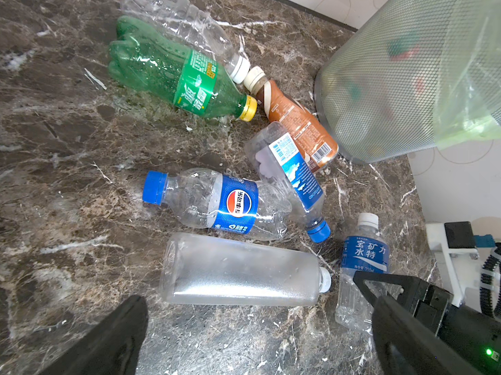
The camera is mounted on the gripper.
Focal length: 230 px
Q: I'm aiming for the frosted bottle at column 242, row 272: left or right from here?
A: Left.
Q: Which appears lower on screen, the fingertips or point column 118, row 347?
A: Point column 118, row 347.
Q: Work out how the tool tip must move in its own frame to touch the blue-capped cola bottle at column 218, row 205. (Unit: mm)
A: Left by 39 mm, then down by 36 mm, then forward by 132 mm.
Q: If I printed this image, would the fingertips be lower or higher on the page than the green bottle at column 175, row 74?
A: Lower.
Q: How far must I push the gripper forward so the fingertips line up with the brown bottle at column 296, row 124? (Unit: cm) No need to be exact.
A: 25 cm.
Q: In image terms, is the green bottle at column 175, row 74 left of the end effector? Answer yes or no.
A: Yes.
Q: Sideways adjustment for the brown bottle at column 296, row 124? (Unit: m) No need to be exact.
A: Right by 0.05 m.
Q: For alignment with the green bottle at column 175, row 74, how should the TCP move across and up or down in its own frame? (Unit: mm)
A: Left by 82 mm, then up by 73 mm.
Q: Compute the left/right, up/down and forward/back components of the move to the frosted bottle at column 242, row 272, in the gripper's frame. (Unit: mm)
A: Left by 14 mm, then down by 88 mm, then forward by 100 mm.
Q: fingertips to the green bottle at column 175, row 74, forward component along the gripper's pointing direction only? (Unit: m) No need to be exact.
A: 0.19 m.
